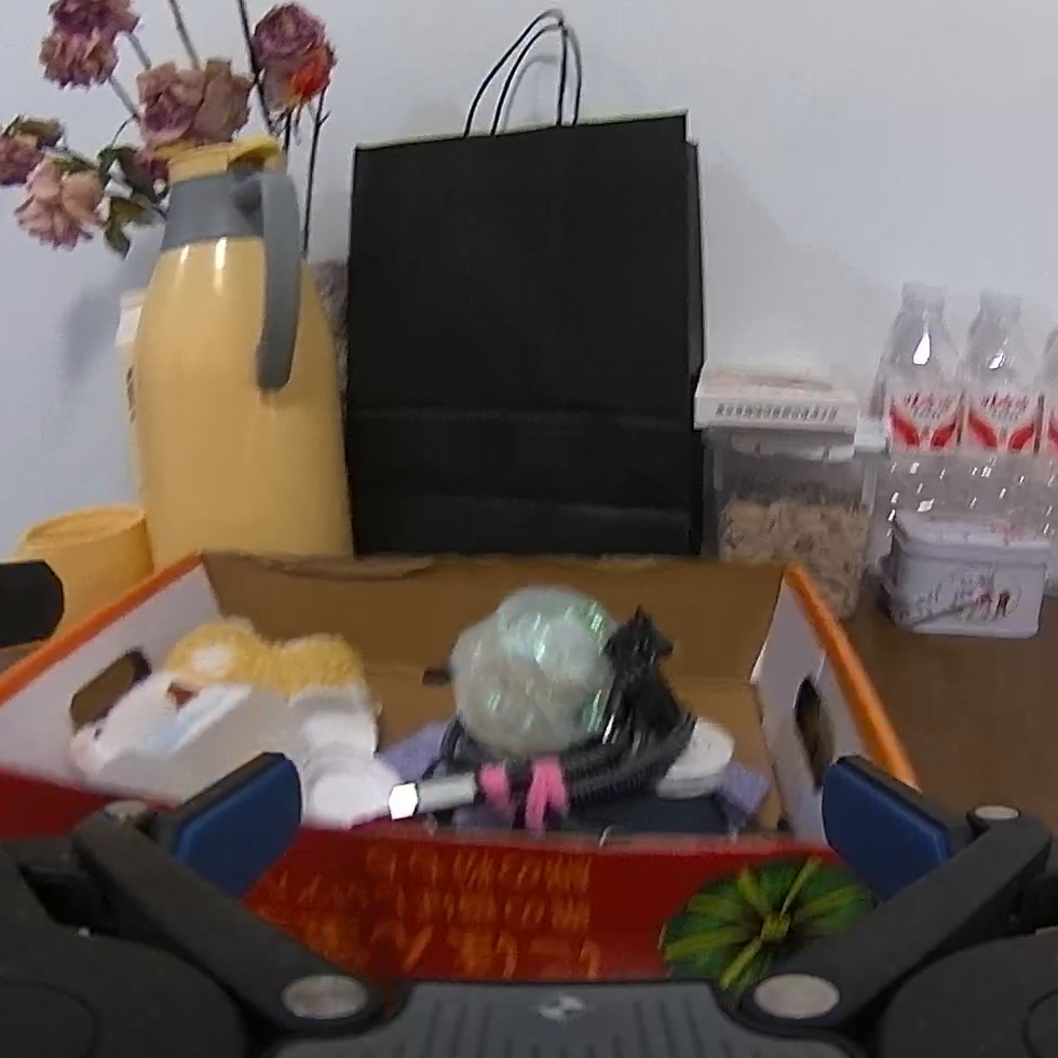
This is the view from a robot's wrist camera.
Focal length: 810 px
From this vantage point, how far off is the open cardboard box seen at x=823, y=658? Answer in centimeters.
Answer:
About 30.6 cm.
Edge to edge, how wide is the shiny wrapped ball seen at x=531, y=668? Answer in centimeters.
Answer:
I'd say 5.3 cm.
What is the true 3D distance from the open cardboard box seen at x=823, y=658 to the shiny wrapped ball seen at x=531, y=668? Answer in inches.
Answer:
That's roughly 4.9 in.
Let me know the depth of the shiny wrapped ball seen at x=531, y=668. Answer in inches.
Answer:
The depth is 10.0 in.
